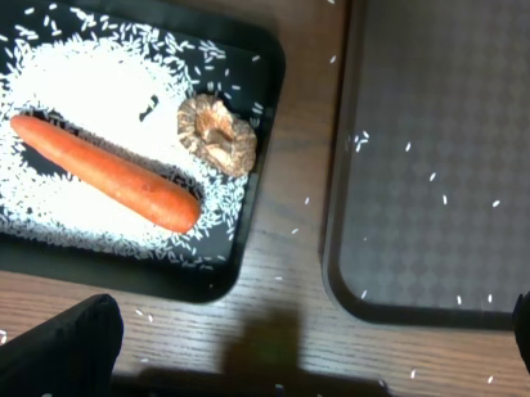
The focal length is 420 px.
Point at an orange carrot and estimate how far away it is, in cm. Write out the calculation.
Pixel: (146, 192)
Endpoints: (10, 122), (197, 220)
Apparent size = sqrt((197 - 10)**2 + (220 - 122)**2) = 211 px
Real size ~ 14.1 cm
Depth = focal length * real size / apparent size = 420 * 14.1 / 211 = 28.1 cm
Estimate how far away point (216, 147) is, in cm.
28.3
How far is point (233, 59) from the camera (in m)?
0.302
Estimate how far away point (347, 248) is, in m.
0.319
